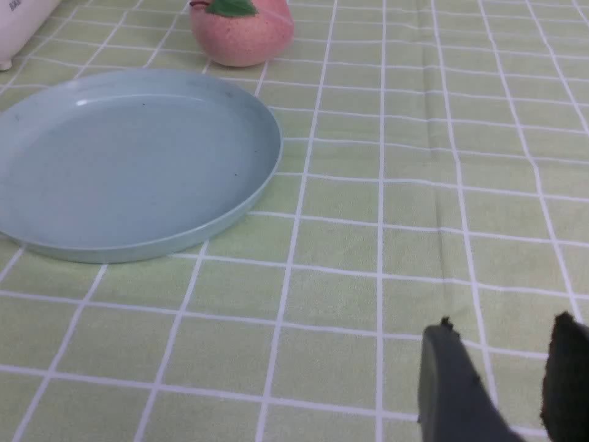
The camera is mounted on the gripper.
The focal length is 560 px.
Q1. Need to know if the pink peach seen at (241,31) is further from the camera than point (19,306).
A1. yep

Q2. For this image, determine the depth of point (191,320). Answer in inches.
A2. about 10.5 inches

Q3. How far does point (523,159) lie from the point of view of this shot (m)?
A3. about 0.366 metres

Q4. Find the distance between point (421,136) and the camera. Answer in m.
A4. about 0.386 metres

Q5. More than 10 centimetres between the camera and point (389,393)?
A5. yep

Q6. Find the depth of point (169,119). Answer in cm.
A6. about 39.1 centimetres

